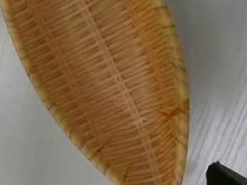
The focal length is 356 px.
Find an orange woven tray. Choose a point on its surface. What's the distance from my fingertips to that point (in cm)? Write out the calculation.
Where the fingertips would meet: at (98, 169), depth ≈ 14.9 cm
Orange woven tray: at (89, 37), depth ≈ 25.7 cm
Ahead = object depth - fingertip depth = 25.7 - 14.9 = 10.8 cm
Right of the fingertips ≈ -0.9 cm
Down from the fingertips ≈ -8.1 cm
Distance = √(ahead² + right² + down²) = √(10.8² + (-0.9)² + (-8.1)²) = 13.5 cm
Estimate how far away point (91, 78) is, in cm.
26.3
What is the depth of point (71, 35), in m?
0.259
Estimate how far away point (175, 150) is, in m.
0.233
